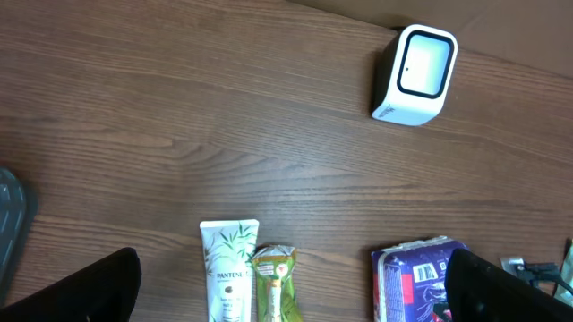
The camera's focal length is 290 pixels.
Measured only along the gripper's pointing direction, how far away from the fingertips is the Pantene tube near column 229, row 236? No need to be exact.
23 centimeters
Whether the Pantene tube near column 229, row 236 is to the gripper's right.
No
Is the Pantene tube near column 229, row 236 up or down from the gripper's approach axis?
Down
